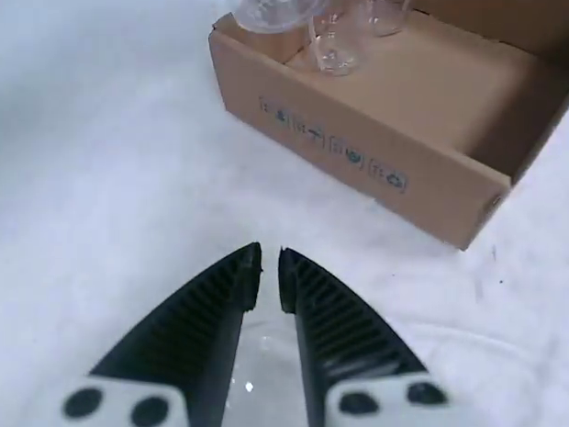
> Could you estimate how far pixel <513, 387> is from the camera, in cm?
17.4 cm
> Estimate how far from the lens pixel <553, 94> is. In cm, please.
25.6 cm
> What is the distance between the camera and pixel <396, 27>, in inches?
12.1 in
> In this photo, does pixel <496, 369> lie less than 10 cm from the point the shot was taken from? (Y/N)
N
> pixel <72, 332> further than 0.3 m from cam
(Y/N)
N
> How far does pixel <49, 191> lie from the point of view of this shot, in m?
0.245 m
